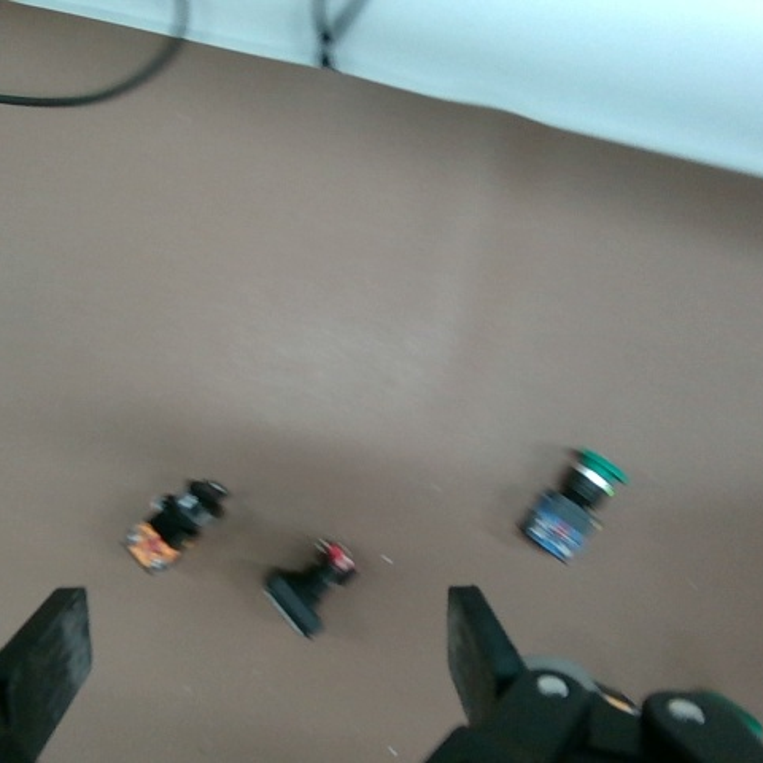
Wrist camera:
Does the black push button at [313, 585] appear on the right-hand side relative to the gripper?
Yes.
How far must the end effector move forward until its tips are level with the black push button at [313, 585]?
Roughly 27.4 centimeters.
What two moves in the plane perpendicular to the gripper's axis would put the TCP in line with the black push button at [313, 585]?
Right by 1.8 centimeters, then down by 12.1 centimeters.
